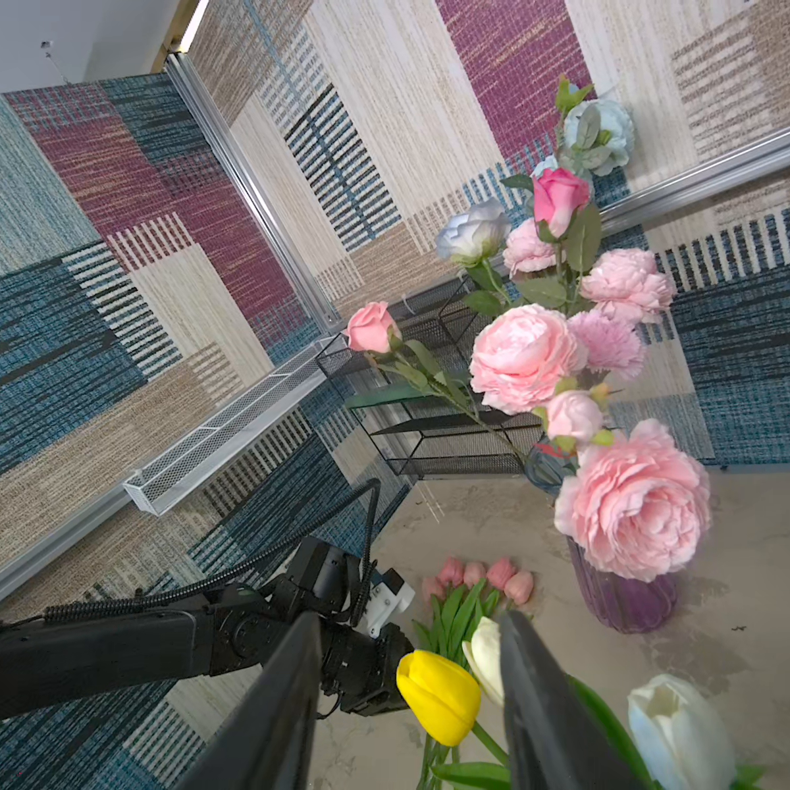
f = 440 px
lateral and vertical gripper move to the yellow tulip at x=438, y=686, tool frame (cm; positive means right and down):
[1.3, 14.2]
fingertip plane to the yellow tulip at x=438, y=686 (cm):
7.9
